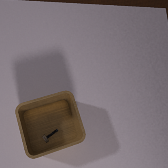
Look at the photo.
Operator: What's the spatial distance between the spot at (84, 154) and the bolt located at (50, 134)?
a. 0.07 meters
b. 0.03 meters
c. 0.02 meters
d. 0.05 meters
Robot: a
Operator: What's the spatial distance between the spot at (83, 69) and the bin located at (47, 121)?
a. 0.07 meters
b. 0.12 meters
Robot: b
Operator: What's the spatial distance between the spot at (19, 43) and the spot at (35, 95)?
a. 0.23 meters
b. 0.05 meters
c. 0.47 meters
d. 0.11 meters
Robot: d
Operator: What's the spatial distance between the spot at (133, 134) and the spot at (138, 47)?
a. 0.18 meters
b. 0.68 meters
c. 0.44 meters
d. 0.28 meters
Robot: a
